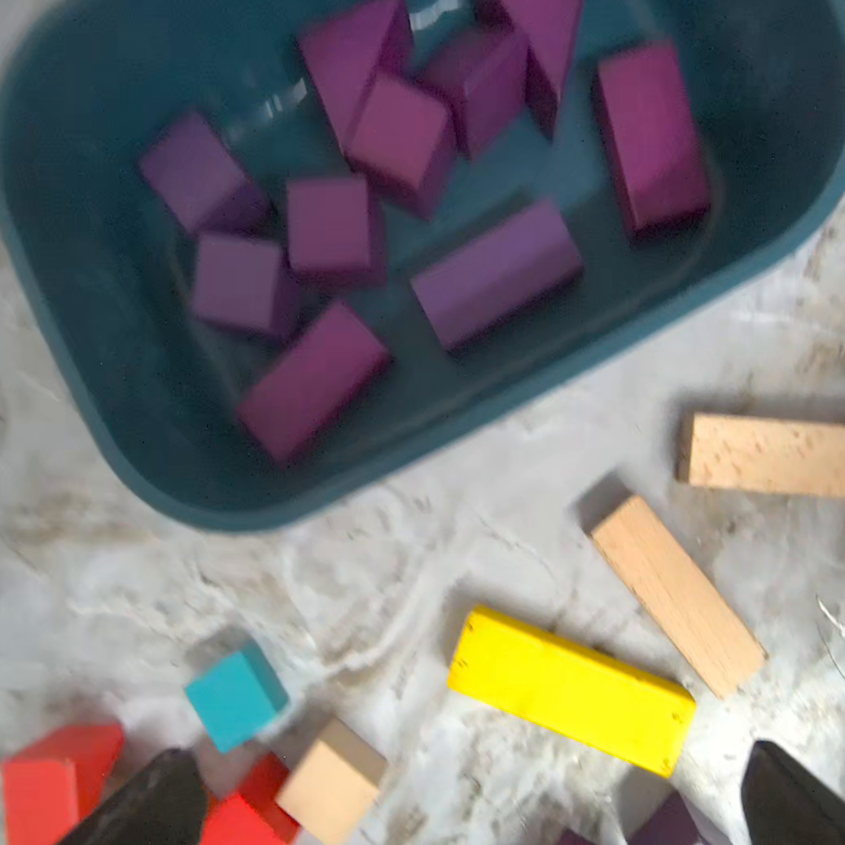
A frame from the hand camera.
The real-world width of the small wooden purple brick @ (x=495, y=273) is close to 2.8 cm.
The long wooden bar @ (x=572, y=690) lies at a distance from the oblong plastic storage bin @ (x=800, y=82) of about 20.8 cm.
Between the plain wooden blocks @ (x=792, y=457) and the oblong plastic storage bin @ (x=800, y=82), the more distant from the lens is the plain wooden blocks.
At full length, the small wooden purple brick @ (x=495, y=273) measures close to 6.0 cm.
